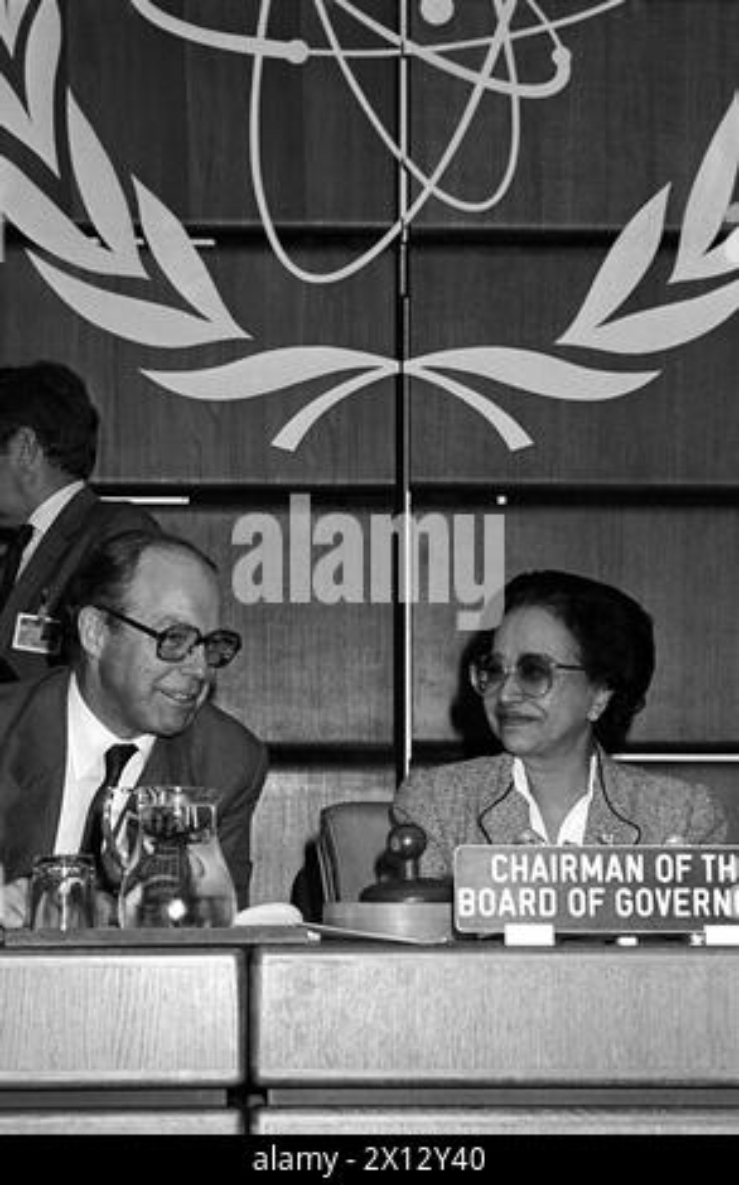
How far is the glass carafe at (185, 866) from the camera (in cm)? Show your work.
Edges: (178, 788), (178, 927)
Real size ~ 14.5 cm
Size in pixels = 927 - 788 = 139 px
Focal length ~ 2400 px
Depth = focal length * real size / size in pixels = 2400 * 14.5 / 139 = 250.4 cm
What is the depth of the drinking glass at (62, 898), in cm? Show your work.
Edges: (62, 855), (62, 932)
Real size ~ 8.3 cm
Size in pixels = 932 - 855 = 77 px
Depth = focal length * real size / size in pixels = 2400 * 8.3 / 77 = 258.7 cm
